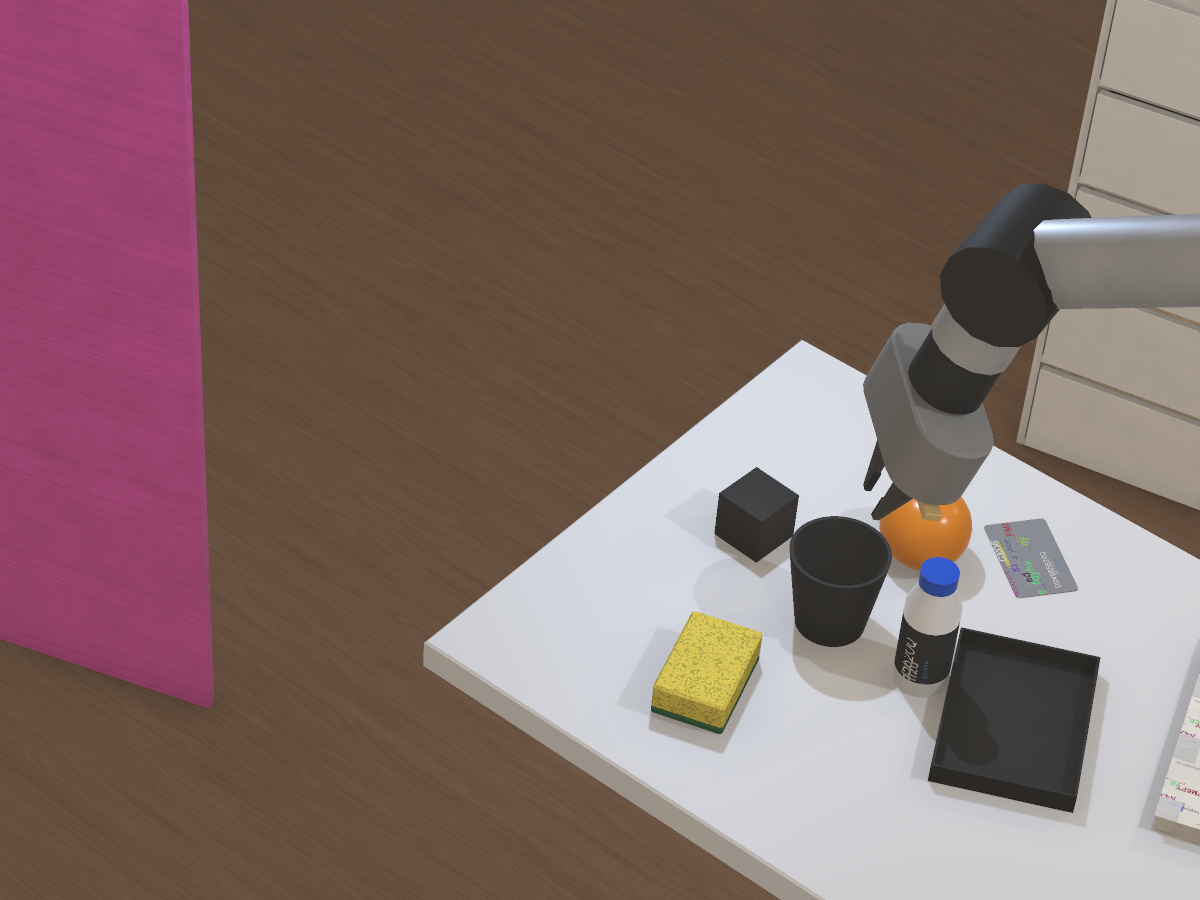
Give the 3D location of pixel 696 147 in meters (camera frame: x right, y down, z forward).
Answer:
(0.140, -0.438, 4.400)

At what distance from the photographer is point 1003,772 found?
7.617ft

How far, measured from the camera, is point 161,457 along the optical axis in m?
3.290

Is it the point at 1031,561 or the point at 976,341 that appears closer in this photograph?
the point at 976,341

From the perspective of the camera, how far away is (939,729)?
233.0 cm

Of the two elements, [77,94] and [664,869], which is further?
[664,869]

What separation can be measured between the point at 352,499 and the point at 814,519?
4.874 feet

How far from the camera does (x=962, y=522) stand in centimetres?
244.7

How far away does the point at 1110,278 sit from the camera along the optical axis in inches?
70.97

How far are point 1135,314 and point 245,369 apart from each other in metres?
1.150

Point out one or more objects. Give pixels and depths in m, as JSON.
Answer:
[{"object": "sponge", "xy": [706, 672], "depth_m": 2.343}, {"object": "bottle", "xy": [929, 630], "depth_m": 2.329}]

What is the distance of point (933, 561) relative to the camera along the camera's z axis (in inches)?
91.46

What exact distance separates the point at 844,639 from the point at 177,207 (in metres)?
0.970

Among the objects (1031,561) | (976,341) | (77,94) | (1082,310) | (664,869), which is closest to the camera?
(976,341)

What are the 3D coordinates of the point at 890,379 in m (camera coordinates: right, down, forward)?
(0.187, -0.045, 1.962)

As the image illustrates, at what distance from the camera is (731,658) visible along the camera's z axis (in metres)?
2.356

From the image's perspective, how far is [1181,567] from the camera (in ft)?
8.219

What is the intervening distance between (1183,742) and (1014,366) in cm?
177.9
